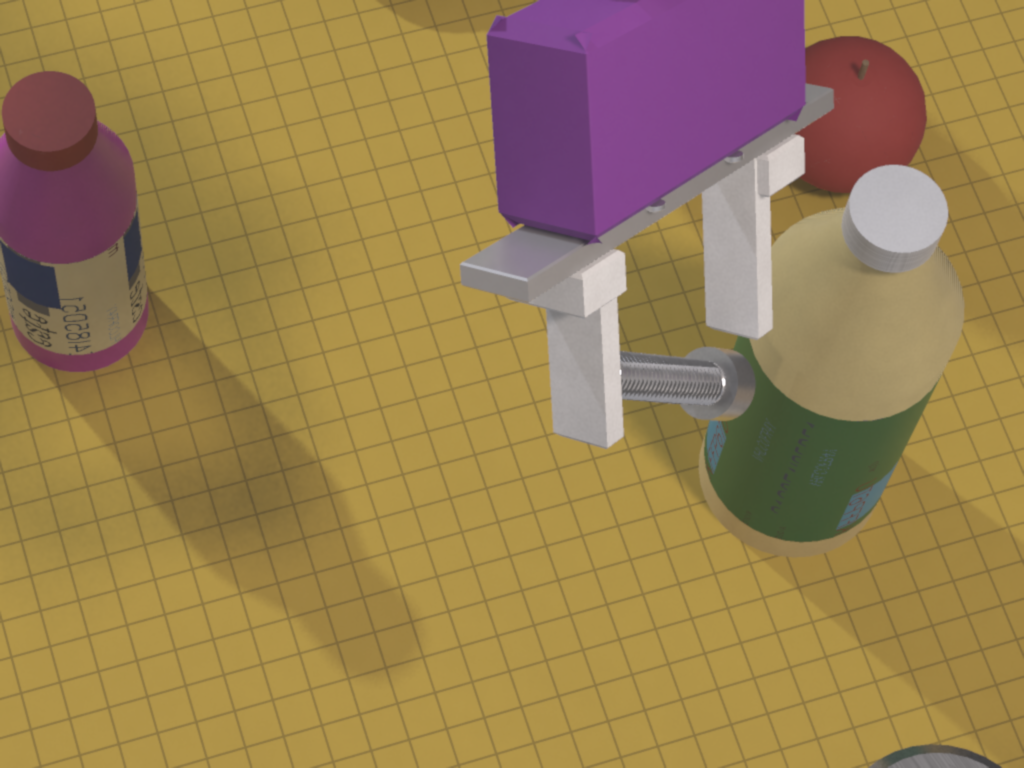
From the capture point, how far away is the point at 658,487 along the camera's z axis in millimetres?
1012

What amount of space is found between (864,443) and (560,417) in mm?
268

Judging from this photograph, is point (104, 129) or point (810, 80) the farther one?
point (810, 80)

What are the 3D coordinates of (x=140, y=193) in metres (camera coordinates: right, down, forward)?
(-0.140, -0.072, 1.047)

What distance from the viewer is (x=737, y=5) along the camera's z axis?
2.138 ft

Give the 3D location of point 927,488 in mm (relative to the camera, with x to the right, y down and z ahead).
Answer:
(153, 38, 1019)

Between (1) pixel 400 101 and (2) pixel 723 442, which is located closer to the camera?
(2) pixel 723 442

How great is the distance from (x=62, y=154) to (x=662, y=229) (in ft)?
0.86

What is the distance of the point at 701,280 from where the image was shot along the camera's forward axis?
104.9 cm

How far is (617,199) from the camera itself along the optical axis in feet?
2.06

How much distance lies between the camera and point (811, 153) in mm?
1033

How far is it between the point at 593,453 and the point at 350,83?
17.9 cm

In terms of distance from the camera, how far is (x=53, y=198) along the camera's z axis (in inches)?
35.86

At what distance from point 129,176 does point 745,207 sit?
0.30 metres

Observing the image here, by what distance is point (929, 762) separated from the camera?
84.7 cm

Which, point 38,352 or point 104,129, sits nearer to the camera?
point 104,129

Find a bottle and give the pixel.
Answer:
(69,228)

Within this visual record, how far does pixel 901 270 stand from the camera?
84.0 cm
